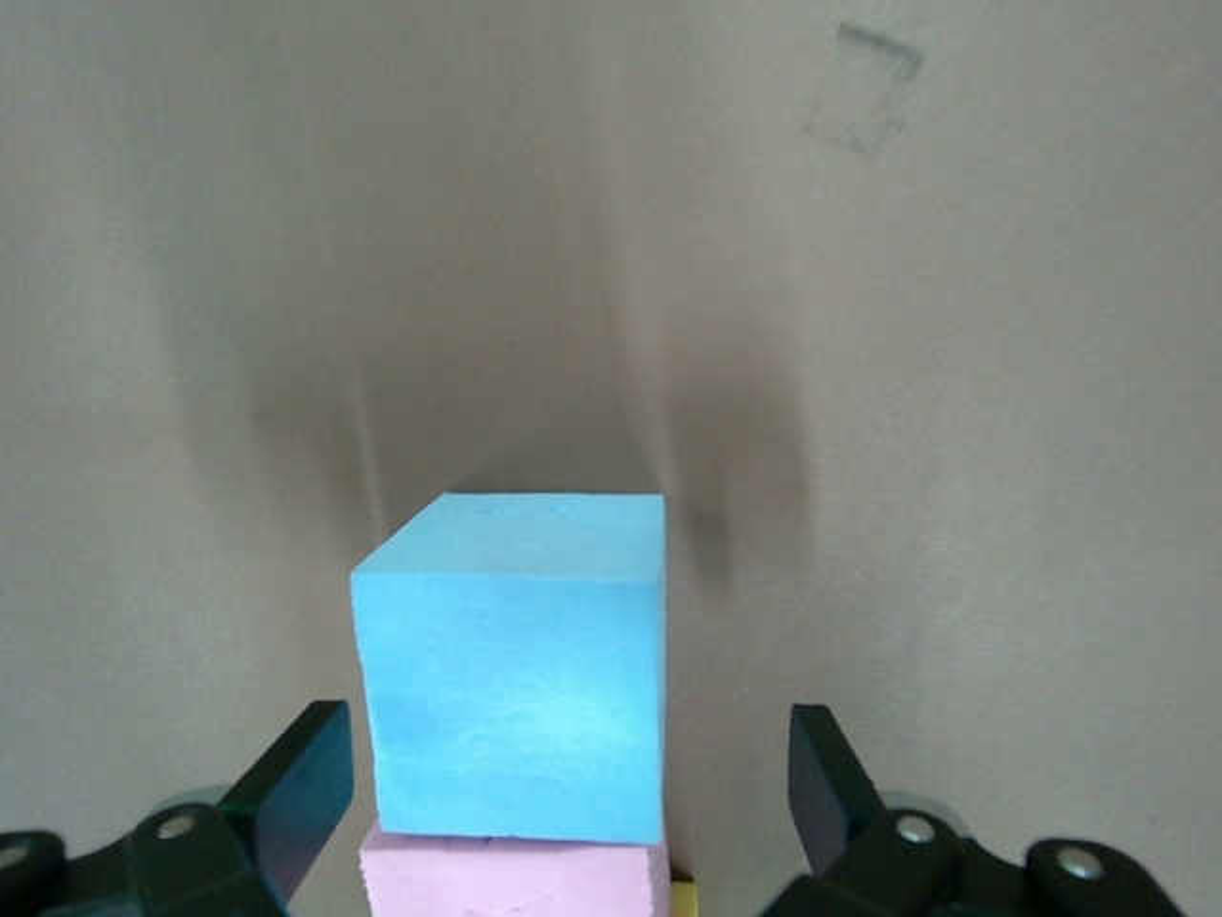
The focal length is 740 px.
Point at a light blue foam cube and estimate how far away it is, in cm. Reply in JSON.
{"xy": [516, 688], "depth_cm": 14.5}
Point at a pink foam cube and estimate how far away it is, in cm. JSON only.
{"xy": [516, 885], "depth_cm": 15.6}
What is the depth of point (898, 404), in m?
0.18
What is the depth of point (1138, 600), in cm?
18.2
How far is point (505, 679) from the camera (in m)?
0.14
